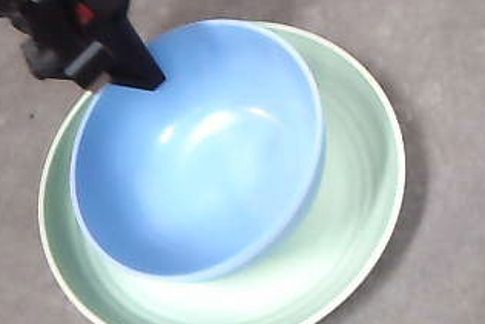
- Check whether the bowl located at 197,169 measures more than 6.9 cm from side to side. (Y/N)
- Y.
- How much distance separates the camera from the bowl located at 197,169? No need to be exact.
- Somewhere near 39 cm.
